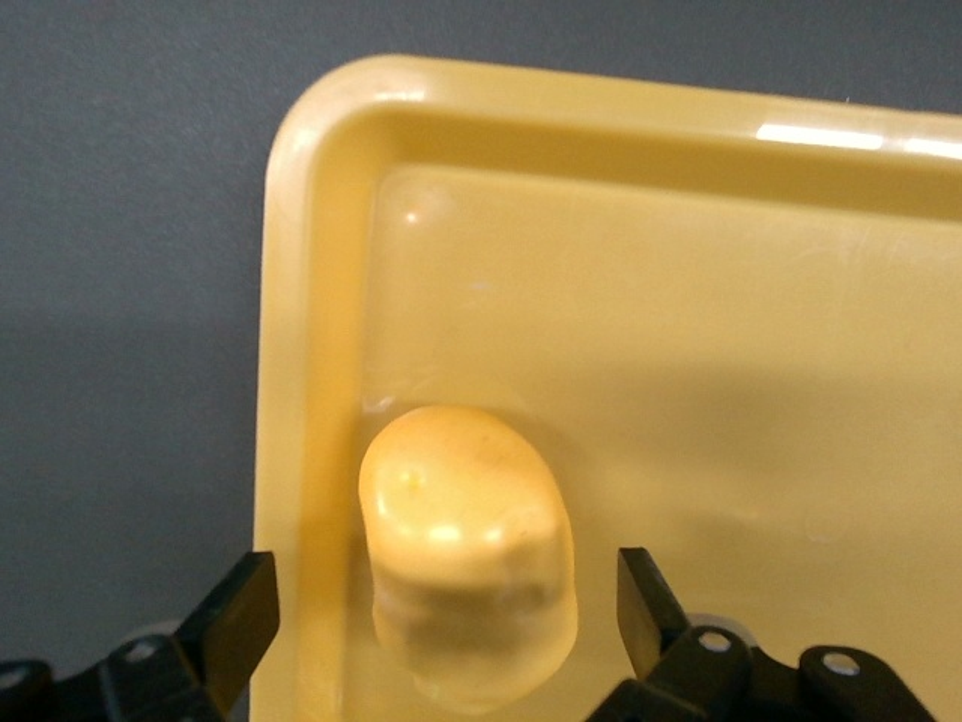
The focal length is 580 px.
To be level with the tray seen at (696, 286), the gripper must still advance 3.8 centimeters.
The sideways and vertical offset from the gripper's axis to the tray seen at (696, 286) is 8.1 centimeters right and 8.6 centimeters up.
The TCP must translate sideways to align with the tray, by 8.1 centimeters right.
